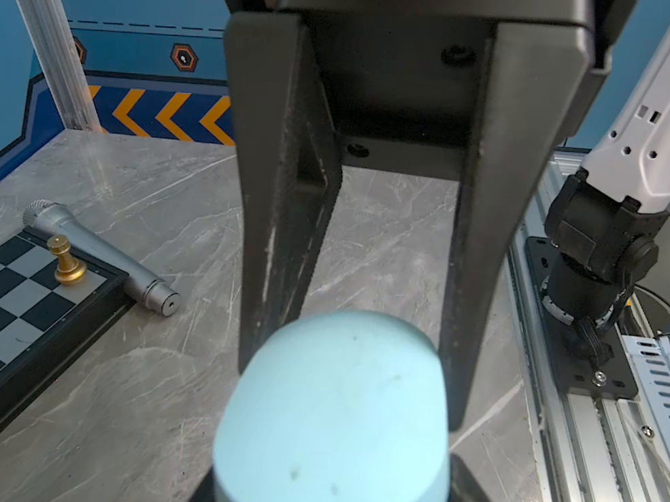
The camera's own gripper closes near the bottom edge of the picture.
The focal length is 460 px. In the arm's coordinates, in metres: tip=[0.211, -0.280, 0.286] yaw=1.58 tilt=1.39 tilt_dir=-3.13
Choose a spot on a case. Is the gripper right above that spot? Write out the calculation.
Case: at (330, 386)
Spot straight below the gripper: (333, 484)
Gap right in the image ≈ -0.001 m
Gap up in the image ≈ 0.004 m
Image right, in the arm's axes = (cos(yaw), sin(yaw)) = (cos(1.58), sin(1.58)) = (-0.009, 1.000)
Image up, in the arm's axes = (-sin(yaw), cos(yaw)) = (-1.000, -0.009)
Move = gap right * image right + gap up * image up = -0.001 * (-0.009, 1.000) + 0.004 * (-1.000, -0.009) = (-0.004, -0.001) m
Goal = tip + move = (0.211, -0.280) + (-0.004, -0.001) = (0.207, -0.281) m
Length of the move = sqrt((-0.004)^2 + (-0.001)^2) = 0.004 m
Lined up (within 0.02 m)? 0.004 < 0.02, so yes
